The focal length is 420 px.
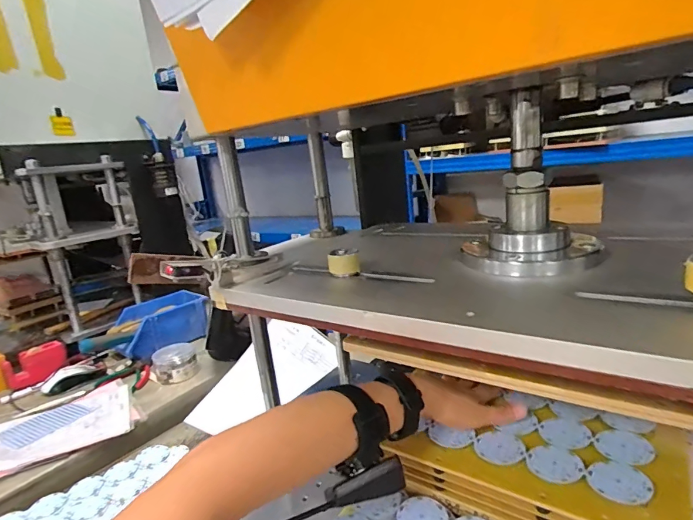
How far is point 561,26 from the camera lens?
0.771ft

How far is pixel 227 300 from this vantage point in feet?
1.532

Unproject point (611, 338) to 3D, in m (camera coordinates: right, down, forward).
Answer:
(0.170, 0.051, 0.269)

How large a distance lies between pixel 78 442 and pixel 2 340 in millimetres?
640

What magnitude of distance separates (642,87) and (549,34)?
30.4 centimetres

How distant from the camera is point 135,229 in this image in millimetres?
1298

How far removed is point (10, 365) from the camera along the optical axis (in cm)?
104.0

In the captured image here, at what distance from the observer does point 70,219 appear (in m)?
1.553

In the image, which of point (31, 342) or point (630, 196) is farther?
point (630, 196)

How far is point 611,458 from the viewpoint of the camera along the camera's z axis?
38.3 centimetres

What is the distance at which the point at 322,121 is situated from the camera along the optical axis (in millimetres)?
662

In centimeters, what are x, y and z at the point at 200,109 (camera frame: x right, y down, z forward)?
(-15.3, -15.8, 44.0)

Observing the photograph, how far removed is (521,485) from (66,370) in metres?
1.054

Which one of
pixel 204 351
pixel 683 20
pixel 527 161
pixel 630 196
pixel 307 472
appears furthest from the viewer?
pixel 630 196

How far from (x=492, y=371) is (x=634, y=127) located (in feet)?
5.471

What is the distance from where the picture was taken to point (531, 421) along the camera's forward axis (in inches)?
17.59

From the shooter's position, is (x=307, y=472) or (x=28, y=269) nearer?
(x=307, y=472)

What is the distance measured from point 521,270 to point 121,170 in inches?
50.45

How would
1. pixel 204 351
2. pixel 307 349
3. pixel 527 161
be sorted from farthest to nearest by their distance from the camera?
pixel 204 351
pixel 307 349
pixel 527 161

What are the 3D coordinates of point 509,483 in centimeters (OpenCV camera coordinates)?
(14.9, 20.4, 38.4)

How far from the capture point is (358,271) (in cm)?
46.3

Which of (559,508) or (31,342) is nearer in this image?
(559,508)

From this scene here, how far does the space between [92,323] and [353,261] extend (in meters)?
1.087
